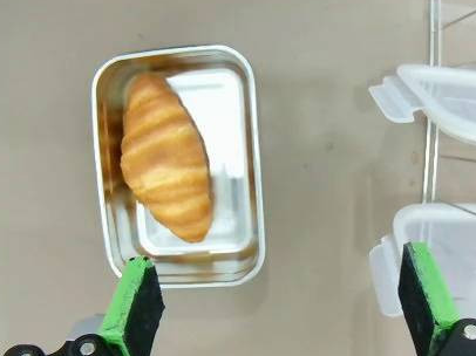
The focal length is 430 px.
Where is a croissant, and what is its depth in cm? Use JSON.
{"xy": [163, 153], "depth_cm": 32.3}
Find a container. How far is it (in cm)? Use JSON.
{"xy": [210, 77], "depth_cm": 36.3}
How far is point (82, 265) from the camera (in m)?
0.38
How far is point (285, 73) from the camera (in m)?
0.36
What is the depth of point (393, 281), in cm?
27.5
